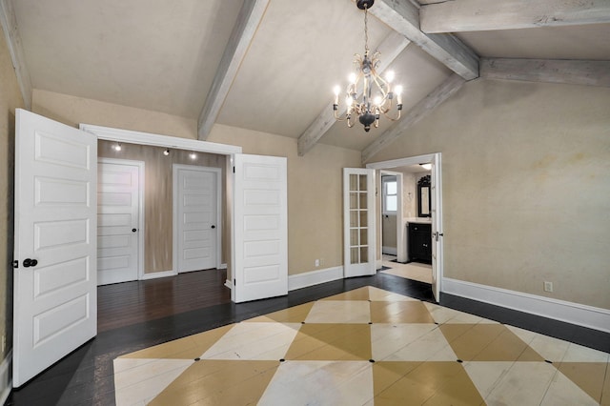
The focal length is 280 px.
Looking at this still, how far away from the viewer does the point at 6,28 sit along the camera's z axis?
2.20 metres

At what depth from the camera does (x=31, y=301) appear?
7.70 feet

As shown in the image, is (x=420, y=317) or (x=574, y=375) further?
(x=420, y=317)

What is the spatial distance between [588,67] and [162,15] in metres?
4.53

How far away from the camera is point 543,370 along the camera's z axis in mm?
2402

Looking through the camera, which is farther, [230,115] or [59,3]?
[230,115]

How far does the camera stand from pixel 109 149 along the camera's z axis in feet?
17.0

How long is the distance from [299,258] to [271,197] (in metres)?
1.26

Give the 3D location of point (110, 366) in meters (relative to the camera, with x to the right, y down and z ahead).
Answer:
(-1.72, 1.44, 2.50)

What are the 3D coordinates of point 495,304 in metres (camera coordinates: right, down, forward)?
(2.68, 1.43, 3.99)

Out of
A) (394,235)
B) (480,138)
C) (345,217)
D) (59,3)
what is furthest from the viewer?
(394,235)

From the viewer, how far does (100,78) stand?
9.77ft

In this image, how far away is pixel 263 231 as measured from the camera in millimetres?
4332

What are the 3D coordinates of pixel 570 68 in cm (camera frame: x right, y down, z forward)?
(310, -158, 331)

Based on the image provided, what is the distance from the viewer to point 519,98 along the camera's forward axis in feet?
12.5

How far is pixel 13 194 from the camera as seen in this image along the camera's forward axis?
245cm

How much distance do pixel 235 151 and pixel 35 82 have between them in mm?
2220

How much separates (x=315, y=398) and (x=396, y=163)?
4.21 m

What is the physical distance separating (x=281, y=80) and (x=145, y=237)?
4.05 metres

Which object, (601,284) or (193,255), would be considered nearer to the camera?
(601,284)

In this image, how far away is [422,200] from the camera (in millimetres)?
7383

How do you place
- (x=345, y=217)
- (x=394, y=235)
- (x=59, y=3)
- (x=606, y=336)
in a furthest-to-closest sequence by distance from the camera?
1. (x=394, y=235)
2. (x=345, y=217)
3. (x=606, y=336)
4. (x=59, y=3)

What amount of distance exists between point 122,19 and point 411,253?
6.84 m
